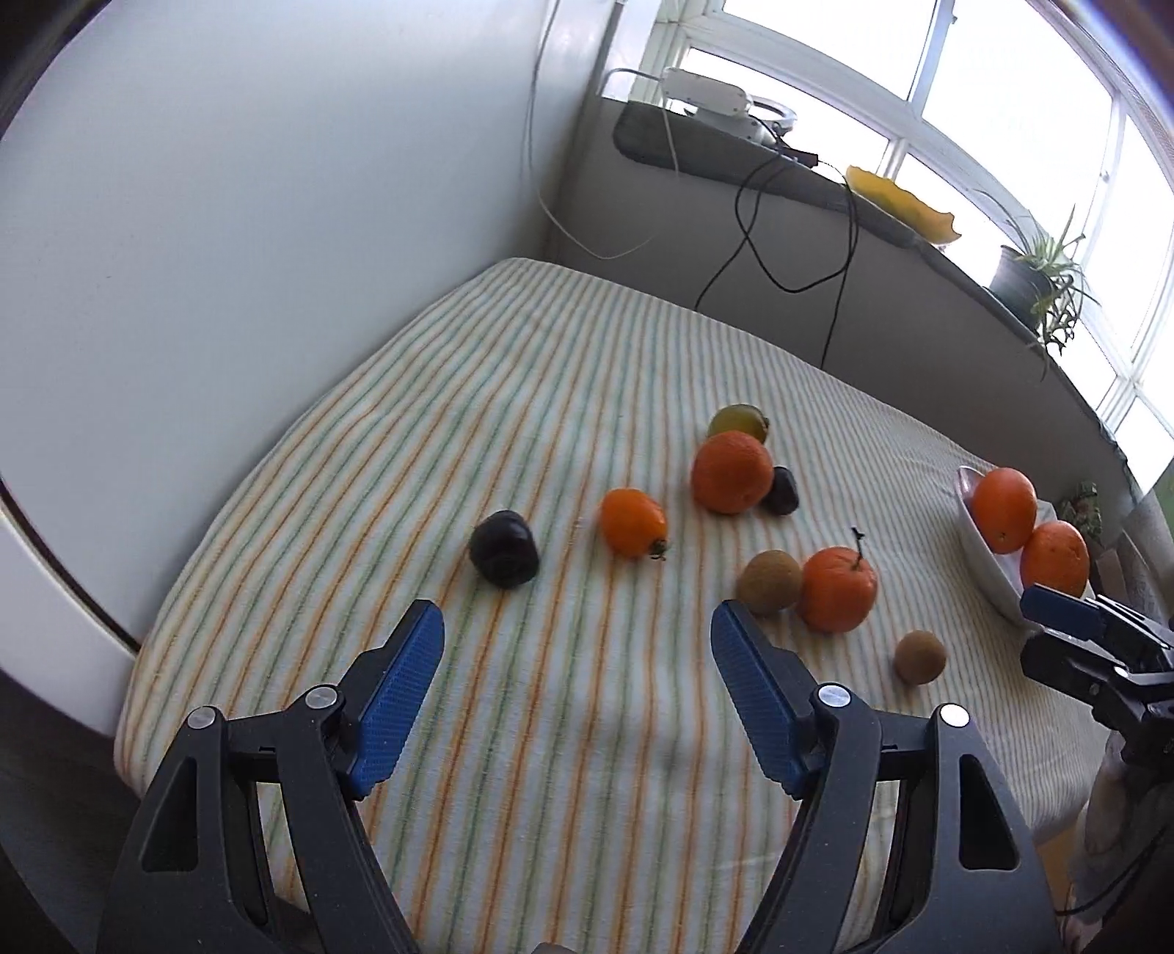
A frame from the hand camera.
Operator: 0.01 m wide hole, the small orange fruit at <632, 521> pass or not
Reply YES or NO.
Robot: NO
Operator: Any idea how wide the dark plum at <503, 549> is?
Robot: approximately 0.022 m
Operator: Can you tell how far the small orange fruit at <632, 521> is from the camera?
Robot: approximately 0.168 m
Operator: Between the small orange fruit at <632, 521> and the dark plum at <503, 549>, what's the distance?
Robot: approximately 0.052 m
